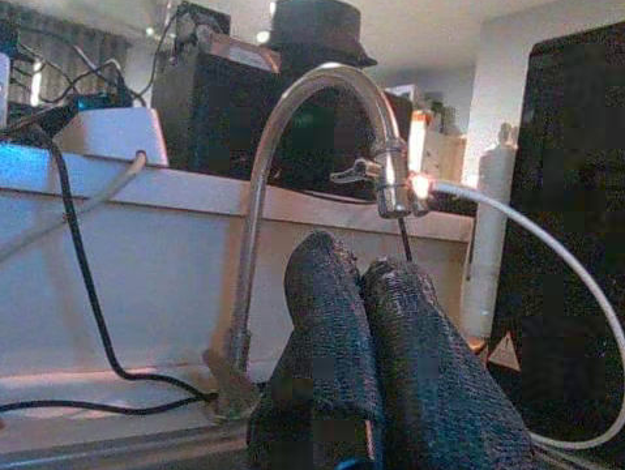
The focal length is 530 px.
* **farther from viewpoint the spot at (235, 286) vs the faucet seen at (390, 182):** the spot at (235, 286)
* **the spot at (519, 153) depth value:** 616 mm
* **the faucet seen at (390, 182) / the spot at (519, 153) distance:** 316 mm
